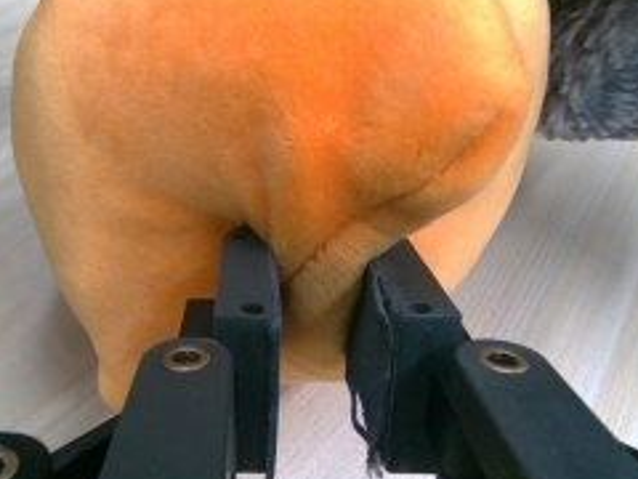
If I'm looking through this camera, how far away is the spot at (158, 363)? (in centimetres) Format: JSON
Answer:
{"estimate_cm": 6.9}
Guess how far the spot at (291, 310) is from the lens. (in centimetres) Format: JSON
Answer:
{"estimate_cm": 9.6}
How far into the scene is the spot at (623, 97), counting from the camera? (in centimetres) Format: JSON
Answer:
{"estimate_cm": 17.1}
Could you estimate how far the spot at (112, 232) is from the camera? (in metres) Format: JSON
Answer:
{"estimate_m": 0.095}
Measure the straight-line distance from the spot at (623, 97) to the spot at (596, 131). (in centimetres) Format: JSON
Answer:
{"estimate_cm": 1.1}
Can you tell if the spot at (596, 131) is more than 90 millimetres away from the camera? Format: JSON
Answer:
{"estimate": true}
